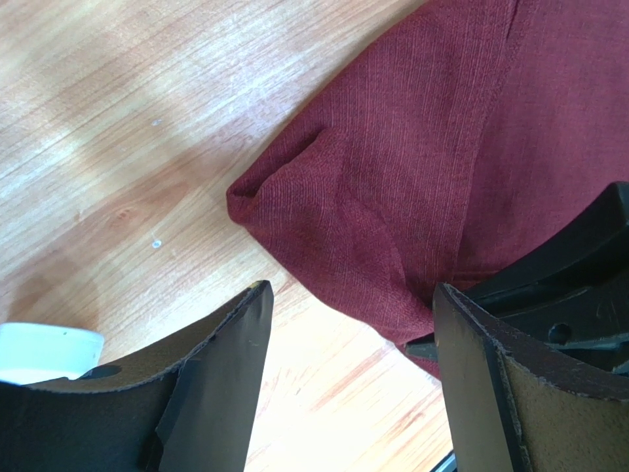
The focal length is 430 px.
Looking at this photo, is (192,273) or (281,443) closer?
(192,273)

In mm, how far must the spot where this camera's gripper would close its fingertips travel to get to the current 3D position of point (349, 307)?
36

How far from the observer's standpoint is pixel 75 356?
14.0cm

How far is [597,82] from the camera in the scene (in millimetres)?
231

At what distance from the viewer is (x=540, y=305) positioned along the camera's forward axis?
0.17m

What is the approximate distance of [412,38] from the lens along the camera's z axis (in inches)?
6.83

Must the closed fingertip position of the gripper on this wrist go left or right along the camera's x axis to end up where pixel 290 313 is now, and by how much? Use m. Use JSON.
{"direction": "left", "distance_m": 0.024}

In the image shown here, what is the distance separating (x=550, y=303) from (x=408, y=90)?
0.352ft

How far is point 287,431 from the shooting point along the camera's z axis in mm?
226

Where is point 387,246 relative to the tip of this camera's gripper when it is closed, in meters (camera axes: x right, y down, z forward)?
(0.021, -0.015, 0.047)

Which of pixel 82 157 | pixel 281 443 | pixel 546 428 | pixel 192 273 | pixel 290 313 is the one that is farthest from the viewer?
pixel 281 443

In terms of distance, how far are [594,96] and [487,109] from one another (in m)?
0.09

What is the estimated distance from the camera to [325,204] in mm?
171

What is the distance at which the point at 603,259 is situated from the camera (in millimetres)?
152

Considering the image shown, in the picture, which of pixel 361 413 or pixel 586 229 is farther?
pixel 361 413

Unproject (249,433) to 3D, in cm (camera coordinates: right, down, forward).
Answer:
(-1.8, 5.5, 12.0)

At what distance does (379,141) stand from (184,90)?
8.0 cm

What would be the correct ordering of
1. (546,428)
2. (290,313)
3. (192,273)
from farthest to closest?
(290,313) > (192,273) > (546,428)

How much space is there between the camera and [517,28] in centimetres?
19.5

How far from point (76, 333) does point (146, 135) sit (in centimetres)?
6.9

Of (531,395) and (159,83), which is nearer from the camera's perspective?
(531,395)

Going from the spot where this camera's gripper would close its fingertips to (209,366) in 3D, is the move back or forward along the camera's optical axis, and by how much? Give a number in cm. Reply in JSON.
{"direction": "back", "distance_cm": 6.1}

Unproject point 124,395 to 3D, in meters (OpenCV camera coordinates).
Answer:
(-0.025, 0.021, 0.057)

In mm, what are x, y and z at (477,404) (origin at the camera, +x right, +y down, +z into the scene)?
(37, 38, 93)

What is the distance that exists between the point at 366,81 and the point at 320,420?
0.579 feet

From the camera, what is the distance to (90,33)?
0.14 meters
